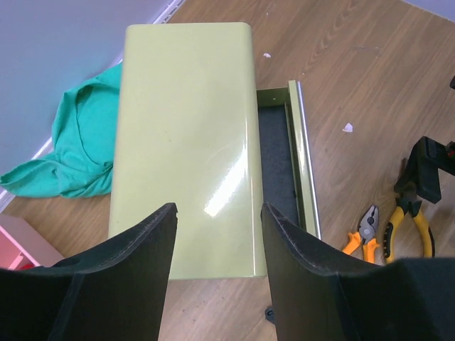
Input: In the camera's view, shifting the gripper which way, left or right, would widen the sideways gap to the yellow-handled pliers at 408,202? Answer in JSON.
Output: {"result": "left"}
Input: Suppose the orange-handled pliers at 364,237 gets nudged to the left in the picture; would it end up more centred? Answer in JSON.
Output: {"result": "yes"}
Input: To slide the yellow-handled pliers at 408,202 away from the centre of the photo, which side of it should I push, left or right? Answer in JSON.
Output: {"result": "left"}
